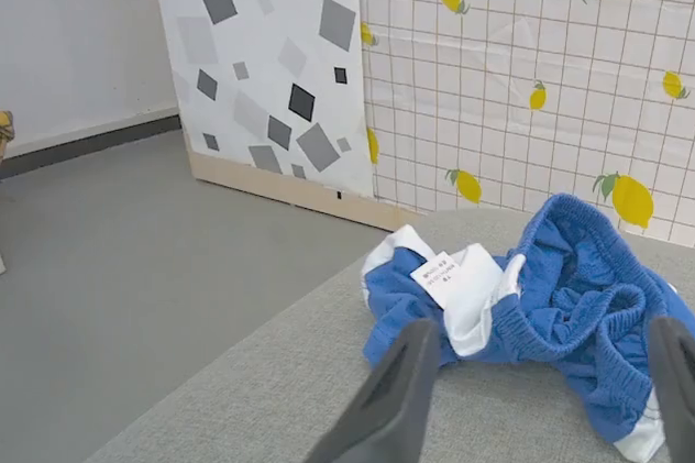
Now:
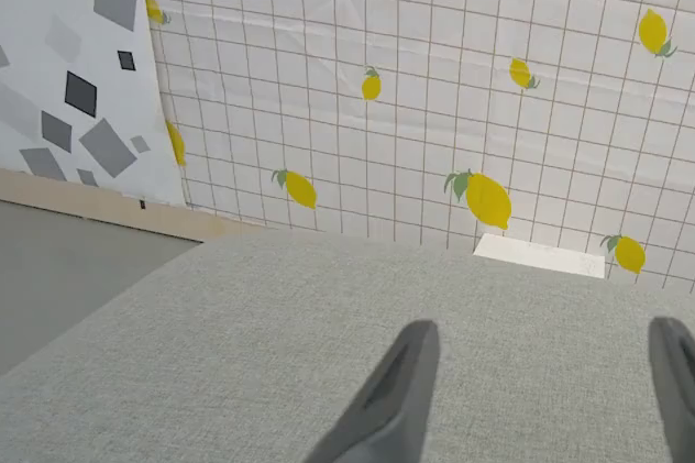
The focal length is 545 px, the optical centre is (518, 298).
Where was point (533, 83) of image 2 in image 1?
[684, 93]
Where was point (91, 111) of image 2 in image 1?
[308, 117]
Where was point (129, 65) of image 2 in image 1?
[342, 79]
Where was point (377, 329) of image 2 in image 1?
hidden
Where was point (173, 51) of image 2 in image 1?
[377, 68]
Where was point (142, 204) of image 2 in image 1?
[339, 194]
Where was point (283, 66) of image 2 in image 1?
[464, 80]
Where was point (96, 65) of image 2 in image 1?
[316, 79]
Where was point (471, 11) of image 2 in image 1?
[631, 30]
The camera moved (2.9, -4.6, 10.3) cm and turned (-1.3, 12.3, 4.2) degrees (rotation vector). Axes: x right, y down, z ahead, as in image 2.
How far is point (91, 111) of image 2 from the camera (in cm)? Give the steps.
Same point in image 1: (308, 117)
Lens distortion: too large to triangulate
Depth ≈ 96.0 cm
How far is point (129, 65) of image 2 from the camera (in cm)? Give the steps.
Same point in image 1: (342, 79)
Lens distortion: too large to triangulate
Depth ≈ 90.2 cm
